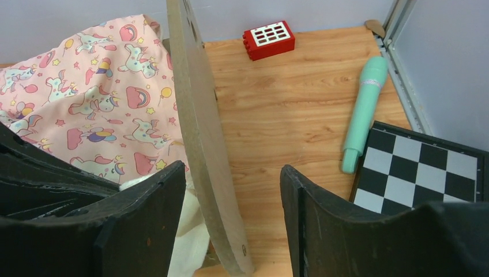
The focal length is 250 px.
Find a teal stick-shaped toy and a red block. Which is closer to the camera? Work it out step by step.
Teal stick-shaped toy: pixel (363, 112), depth ~ 41.5 cm
Red block: pixel (269, 39), depth ~ 52.5 cm
Compare the depths: 41.5 < 52.5
Closer to the camera: teal stick-shaped toy
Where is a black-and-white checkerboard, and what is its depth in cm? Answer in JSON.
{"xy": [421, 167], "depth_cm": 35.4}
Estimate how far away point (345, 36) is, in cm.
54.9
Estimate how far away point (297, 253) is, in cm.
10.0
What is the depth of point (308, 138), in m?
0.439
